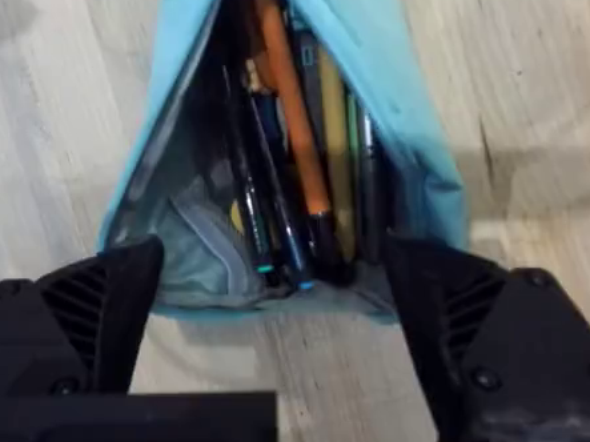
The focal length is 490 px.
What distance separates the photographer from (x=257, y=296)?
0.736 ft

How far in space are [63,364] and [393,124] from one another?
14.4cm

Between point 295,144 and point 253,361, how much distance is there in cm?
13.1

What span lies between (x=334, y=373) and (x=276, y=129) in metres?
0.139

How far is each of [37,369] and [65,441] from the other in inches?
1.02

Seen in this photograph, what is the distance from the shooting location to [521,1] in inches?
9.13

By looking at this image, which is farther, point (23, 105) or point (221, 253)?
point (23, 105)

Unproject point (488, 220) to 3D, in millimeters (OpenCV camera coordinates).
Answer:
(96, 0, 249)

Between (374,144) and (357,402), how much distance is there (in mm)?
145

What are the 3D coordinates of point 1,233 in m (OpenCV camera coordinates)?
(-0.178, 0.008, 0.287)

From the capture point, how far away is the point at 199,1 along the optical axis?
19.3 cm

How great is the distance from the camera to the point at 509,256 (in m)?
0.251

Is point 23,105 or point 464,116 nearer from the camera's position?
point 464,116

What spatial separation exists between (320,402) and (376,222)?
0.375ft

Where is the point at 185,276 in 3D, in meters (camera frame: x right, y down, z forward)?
(-0.052, 0.027, 0.232)

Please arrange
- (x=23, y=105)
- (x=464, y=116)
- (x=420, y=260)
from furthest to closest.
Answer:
(x=23, y=105) → (x=464, y=116) → (x=420, y=260)

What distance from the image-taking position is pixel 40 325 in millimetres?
121

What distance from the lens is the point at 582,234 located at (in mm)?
245

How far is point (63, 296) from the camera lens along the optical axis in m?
0.137

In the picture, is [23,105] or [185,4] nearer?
[185,4]

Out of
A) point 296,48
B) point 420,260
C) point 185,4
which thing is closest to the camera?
point 420,260

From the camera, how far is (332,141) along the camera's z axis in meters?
0.220

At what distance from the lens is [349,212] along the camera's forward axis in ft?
0.748
